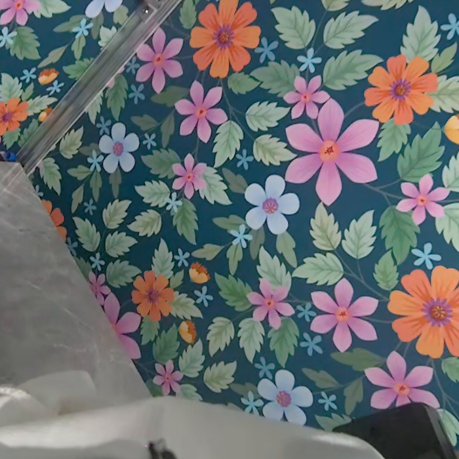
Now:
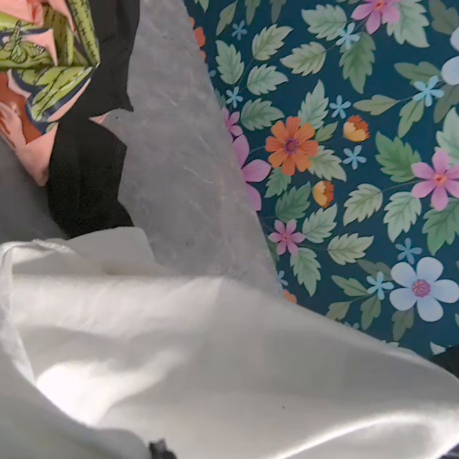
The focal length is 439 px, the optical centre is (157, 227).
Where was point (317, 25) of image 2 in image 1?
[149, 196]
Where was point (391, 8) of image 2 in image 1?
[198, 178]
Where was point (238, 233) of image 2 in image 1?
[117, 390]
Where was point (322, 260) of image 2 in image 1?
[202, 392]
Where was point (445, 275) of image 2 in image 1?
[297, 382]
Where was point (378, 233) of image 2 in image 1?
[238, 357]
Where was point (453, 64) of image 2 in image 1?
[252, 214]
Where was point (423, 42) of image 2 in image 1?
[227, 201]
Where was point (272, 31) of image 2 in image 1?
[116, 204]
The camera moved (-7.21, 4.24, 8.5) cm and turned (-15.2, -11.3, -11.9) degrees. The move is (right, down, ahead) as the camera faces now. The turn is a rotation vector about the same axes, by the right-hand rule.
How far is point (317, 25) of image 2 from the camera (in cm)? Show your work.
Same point in image 1: (149, 196)
Lens distortion: small, but non-square pixels can throw off triangulation
Estimated depth ≈ 66.9 cm
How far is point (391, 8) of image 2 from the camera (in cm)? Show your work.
Same point in image 1: (198, 178)
Lens distortion: small, but non-square pixels can throw off triangulation
Estimated depth ≈ 60.1 cm
